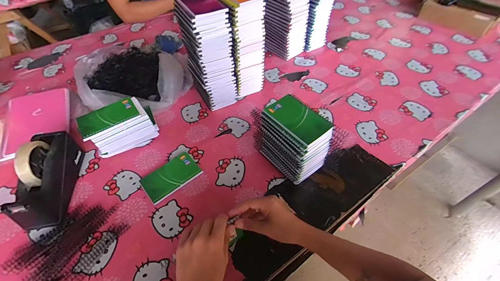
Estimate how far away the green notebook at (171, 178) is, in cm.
58.3
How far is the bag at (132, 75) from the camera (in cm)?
76.7
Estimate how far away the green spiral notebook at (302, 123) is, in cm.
49.9
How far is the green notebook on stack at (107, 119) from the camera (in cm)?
57.5
